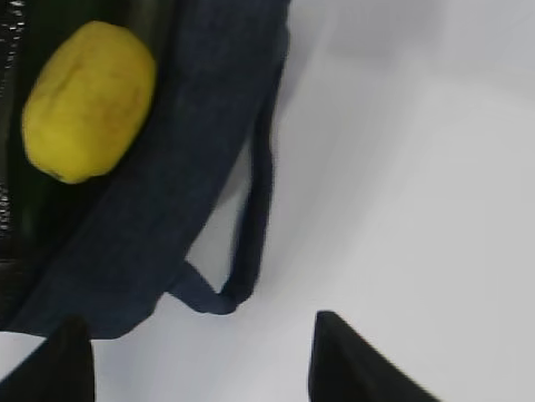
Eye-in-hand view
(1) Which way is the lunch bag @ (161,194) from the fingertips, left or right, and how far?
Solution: 1.3 centimeters left, more or less.
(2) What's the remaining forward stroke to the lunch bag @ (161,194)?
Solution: 11.9 centimeters more.
